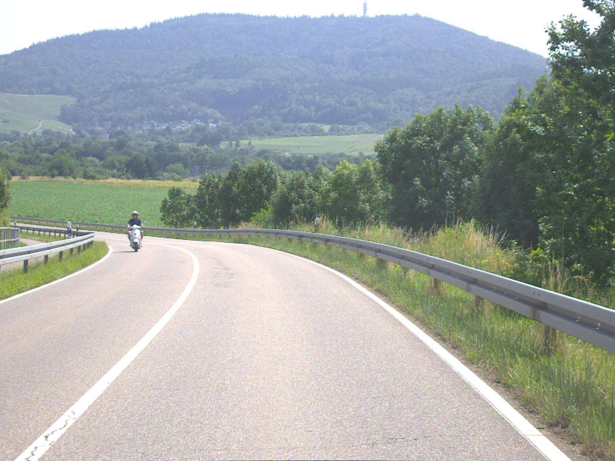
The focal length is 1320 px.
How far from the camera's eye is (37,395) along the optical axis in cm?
1062

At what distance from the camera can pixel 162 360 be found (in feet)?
42.9

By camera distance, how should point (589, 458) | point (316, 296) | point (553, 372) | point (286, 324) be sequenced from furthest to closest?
1. point (316, 296)
2. point (286, 324)
3. point (553, 372)
4. point (589, 458)

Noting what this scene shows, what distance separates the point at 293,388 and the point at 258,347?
354 cm

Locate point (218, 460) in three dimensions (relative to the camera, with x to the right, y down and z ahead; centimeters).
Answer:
(-53, 135, 781)

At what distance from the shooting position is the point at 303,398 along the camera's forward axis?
33.8 ft

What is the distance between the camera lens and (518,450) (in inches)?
316

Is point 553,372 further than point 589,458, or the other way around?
point 553,372

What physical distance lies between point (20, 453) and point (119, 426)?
1.07m

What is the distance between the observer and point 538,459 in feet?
25.6

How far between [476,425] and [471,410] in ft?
2.03

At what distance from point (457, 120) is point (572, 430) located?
39788 millimetres

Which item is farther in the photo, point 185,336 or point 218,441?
point 185,336

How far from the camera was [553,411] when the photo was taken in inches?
371

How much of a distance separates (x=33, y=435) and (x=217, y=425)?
4.09 feet

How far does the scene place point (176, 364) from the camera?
41.5 feet

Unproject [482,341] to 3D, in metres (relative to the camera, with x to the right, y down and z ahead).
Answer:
(1.76, 1.11, 13.28)

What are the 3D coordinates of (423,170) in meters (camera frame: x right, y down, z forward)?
(4.15, -2.14, 47.26)

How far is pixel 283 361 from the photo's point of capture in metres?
12.9

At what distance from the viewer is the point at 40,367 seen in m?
12.6

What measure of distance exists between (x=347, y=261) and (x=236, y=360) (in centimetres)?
1984

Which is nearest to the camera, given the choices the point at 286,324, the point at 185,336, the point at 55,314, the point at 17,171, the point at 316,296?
the point at 185,336

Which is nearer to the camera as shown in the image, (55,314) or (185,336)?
(185,336)
